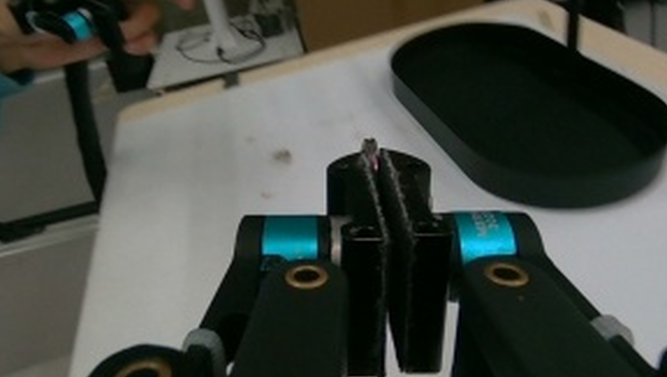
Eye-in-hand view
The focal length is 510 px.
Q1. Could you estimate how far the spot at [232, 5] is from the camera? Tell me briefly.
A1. The z-distance from the camera to the spot at [232, 5] is 104.1 inches.

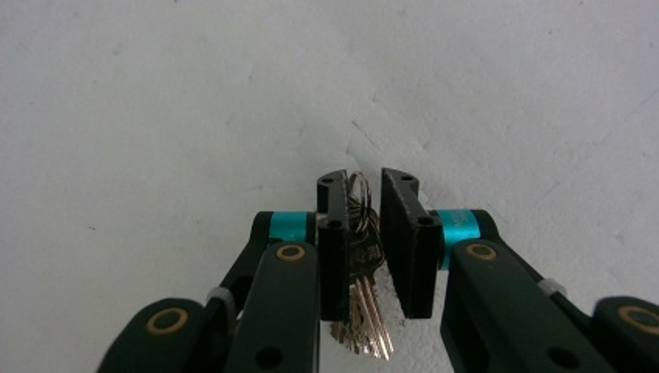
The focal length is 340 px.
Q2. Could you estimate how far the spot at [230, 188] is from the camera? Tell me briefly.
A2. The z-distance from the camera to the spot at [230, 188] is 5.1 inches.

